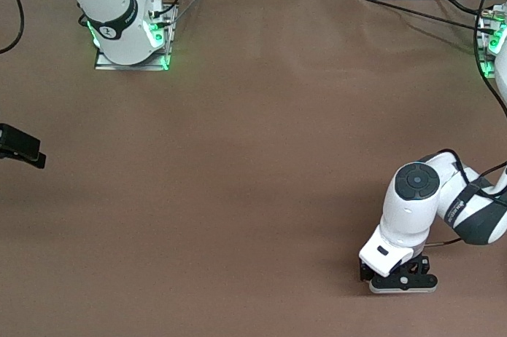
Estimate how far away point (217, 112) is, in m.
1.216
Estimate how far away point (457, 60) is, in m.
1.259
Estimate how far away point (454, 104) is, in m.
1.219
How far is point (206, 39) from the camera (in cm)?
128.5
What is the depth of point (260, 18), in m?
1.295
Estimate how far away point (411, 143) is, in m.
1.185
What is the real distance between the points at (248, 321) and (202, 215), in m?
0.276
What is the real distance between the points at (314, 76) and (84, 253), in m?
0.711
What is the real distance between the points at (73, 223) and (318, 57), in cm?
73.9
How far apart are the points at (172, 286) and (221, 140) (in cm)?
38.1
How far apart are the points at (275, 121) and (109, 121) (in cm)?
41.9
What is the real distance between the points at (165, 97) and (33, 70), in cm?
36.4
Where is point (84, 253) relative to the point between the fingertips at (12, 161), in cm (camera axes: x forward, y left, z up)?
40.5, 9.8, -15.0
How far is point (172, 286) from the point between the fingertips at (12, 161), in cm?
45.5
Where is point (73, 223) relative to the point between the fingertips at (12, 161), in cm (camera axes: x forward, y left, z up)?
42.8, 13.5, -7.9
